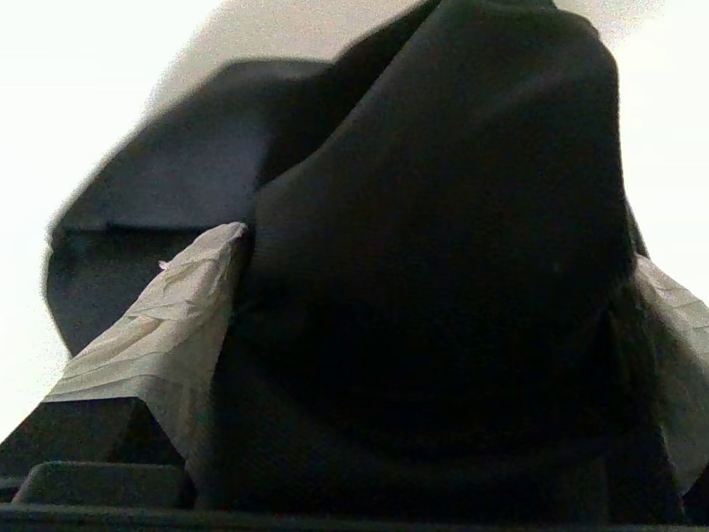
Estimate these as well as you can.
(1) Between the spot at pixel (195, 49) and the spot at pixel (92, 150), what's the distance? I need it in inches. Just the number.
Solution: 3.2
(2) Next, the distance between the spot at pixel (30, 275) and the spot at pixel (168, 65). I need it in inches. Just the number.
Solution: 5.3
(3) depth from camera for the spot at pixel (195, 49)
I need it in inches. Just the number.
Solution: 11.0
